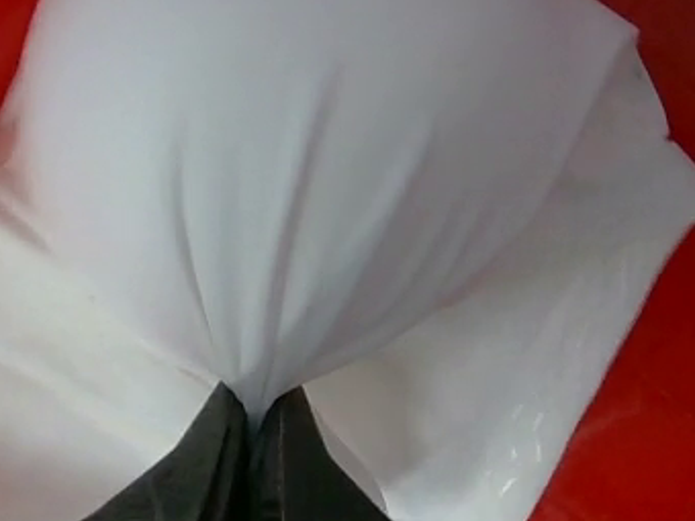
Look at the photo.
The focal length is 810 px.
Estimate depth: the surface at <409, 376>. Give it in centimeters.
20.3 cm
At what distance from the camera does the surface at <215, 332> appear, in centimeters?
13.6 cm
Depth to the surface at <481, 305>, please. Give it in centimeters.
19.6 cm
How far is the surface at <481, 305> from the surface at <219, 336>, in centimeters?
8.1 cm
